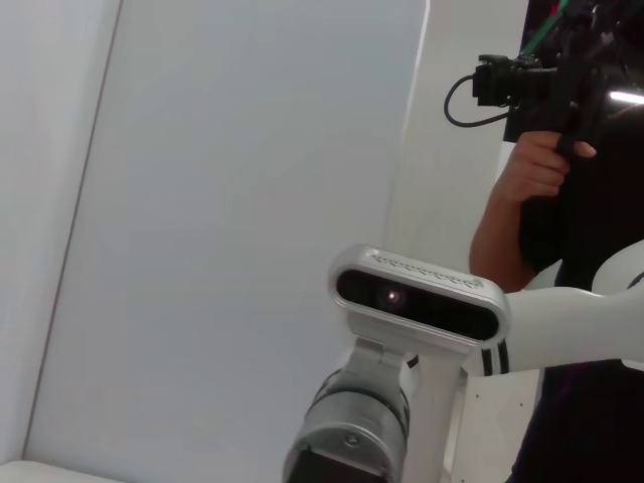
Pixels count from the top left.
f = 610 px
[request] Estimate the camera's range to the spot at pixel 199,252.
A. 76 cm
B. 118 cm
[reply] A. 76 cm
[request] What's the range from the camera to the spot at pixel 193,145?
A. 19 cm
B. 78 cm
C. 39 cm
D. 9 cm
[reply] B. 78 cm
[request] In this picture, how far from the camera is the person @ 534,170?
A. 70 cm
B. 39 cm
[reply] A. 70 cm
